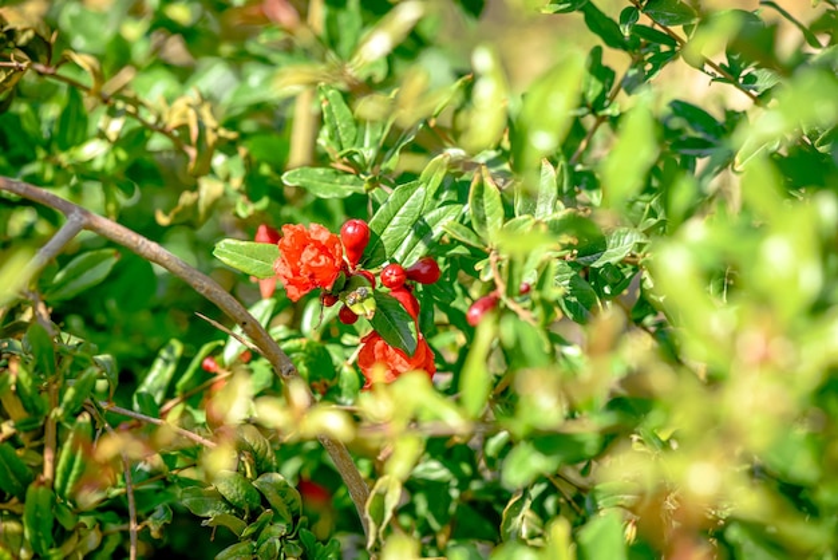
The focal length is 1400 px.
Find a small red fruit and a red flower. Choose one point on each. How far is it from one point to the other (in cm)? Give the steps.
Small red fruit: at (355, 240), depth ≈ 70.0 cm
Red flower: at (308, 259), depth ≈ 68.2 cm
Gap in the image plane ≈ 2.4 cm
Depth gap = 70.0 − 68.2 = 1.8 cm
Total distance = √(gap in the image plane² + depth gap²) = √(2.4² + 1.8²) = 3.0 cm
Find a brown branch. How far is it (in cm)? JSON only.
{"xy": [157, 424], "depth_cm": 74.6}
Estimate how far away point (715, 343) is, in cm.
52.1
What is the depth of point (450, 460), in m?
0.908
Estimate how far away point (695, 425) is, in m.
0.523
